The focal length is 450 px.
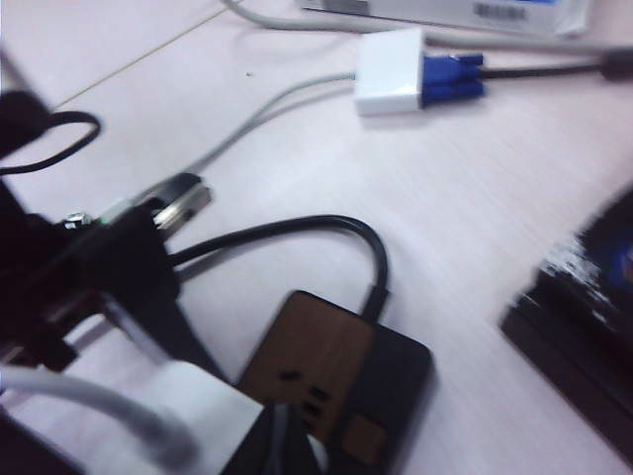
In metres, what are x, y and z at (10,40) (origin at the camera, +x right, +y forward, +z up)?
(-0.319, 0.458, 0.200)

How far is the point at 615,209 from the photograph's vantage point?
0.172 m

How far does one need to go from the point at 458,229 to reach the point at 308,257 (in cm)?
8.3

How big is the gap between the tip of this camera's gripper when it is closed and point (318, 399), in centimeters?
9.3

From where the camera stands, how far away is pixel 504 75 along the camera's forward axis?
26.8 cm

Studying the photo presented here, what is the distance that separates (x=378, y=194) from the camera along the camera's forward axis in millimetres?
260

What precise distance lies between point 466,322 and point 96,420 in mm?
197

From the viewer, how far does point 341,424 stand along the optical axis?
17.7 centimetres

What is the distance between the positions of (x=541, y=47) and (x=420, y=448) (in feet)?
0.791

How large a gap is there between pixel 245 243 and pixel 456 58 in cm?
17.0

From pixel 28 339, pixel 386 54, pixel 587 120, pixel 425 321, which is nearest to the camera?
pixel 28 339

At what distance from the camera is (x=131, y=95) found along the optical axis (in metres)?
0.362

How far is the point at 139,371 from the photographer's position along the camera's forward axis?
0.804ft

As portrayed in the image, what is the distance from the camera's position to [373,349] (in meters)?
0.187

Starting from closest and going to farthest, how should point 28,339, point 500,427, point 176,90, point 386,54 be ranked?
1. point 28,339
2. point 500,427
3. point 386,54
4. point 176,90

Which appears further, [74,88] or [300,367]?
[74,88]

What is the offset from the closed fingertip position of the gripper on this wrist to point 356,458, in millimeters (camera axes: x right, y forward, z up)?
(22, 74, -47)

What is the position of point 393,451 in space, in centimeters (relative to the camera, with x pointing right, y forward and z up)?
(2.6, 16.9, -8.1)

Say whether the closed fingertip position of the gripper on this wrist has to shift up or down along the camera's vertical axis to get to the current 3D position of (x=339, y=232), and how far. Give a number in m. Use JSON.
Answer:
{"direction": "up", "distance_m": 0.039}

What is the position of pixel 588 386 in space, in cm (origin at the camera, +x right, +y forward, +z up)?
(9.8, 16.6, -5.5)

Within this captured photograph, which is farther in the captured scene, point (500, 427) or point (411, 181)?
point (411, 181)

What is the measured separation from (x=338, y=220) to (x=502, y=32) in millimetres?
169

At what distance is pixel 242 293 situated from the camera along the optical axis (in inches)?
9.90

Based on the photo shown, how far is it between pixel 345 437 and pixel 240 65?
0.913 ft

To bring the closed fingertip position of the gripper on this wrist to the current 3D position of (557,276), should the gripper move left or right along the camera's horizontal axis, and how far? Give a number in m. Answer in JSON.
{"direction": "right", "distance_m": 0.096}

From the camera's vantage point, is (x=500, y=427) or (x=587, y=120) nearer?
(x=500, y=427)

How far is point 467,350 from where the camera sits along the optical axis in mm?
208
